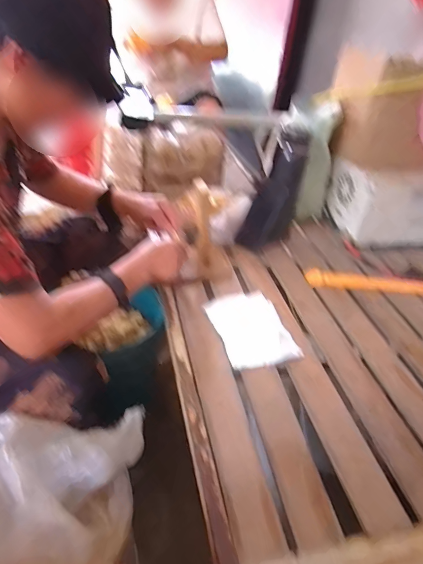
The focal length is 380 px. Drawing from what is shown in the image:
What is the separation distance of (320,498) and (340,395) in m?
0.167

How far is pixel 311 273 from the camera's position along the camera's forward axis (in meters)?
0.813

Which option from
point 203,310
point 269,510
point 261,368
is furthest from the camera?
point 203,310

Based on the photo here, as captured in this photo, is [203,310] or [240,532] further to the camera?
[203,310]

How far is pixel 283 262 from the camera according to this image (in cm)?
84.2

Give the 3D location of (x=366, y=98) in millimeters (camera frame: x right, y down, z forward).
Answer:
(332, -393, 819)

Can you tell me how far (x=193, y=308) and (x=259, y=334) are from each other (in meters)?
0.127

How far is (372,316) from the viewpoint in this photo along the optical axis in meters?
0.742

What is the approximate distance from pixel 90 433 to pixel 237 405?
220mm

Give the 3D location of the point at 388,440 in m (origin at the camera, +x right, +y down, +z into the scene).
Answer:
(0.249, 0.222, 0.536)

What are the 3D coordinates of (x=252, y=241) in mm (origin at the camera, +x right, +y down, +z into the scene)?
(92, -92, 861)

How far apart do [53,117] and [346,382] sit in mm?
595

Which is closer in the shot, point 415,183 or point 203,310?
point 203,310

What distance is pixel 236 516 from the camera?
0.443 metres

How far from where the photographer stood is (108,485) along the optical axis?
0.602m

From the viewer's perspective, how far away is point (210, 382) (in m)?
0.571

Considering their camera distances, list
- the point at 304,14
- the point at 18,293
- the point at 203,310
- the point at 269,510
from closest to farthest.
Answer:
1. the point at 269,510
2. the point at 18,293
3. the point at 203,310
4. the point at 304,14

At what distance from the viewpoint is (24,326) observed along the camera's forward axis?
1.660 feet

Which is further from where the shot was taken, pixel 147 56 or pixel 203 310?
pixel 147 56

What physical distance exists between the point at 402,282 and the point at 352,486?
47.8cm

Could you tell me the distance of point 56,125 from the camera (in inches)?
21.34

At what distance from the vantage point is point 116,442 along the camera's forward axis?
0.575 m

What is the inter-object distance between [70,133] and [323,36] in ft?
5.358
